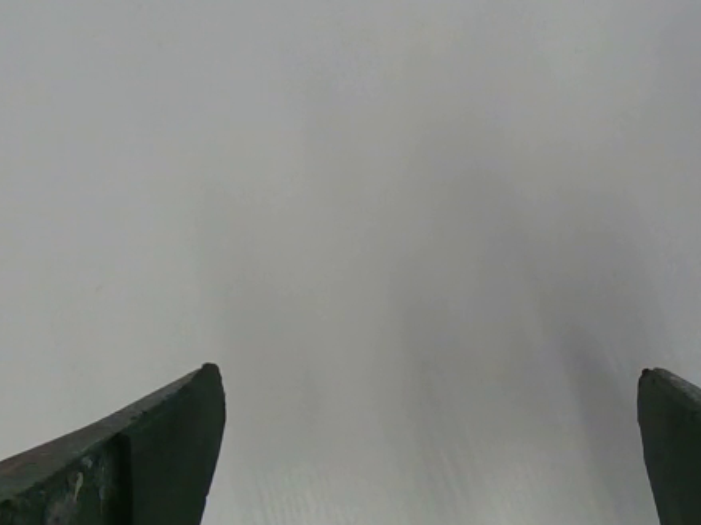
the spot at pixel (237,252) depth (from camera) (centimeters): 27.2
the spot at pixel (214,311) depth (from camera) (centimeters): 27.2
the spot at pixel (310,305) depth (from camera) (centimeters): 25.5
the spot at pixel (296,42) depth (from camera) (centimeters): 27.7
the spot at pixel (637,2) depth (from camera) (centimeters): 22.2
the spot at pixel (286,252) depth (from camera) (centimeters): 26.2
